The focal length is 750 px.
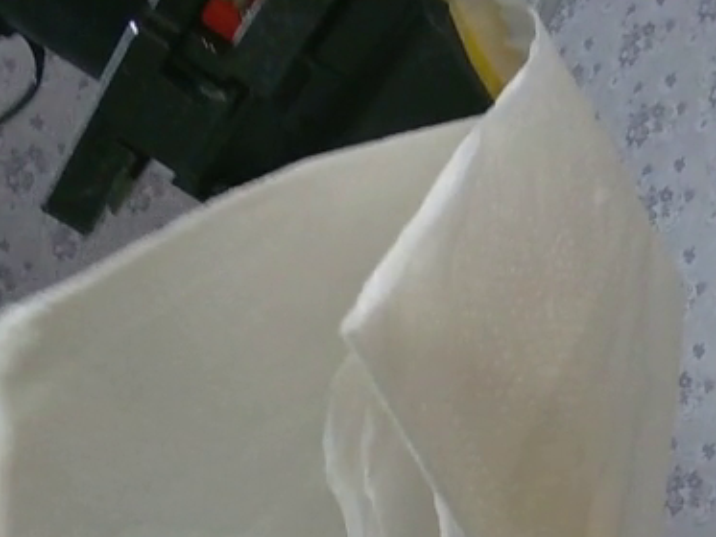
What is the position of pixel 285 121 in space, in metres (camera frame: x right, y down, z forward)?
(-0.013, -0.027, 0.136)

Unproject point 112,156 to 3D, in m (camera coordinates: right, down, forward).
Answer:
(-0.040, -0.018, 0.122)

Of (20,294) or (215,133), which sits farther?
(20,294)

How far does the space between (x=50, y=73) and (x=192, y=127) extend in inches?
24.12

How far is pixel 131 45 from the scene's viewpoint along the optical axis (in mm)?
110

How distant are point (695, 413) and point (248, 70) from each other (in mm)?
646

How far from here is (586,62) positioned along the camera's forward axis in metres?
0.80

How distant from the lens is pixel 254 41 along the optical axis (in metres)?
0.11

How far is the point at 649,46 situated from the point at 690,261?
8.81 inches

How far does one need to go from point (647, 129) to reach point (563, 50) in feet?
0.51

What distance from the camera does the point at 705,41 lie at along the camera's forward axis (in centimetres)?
69.7

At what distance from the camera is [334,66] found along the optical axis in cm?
13.1

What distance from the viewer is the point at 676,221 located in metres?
0.69

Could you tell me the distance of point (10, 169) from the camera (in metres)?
0.69

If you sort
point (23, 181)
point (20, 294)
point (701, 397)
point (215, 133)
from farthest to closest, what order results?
point (20, 294)
point (23, 181)
point (701, 397)
point (215, 133)

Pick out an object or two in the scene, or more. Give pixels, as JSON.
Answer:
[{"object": "hanging napkin", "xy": [319, 470]}]

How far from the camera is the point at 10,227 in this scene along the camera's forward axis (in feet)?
2.35
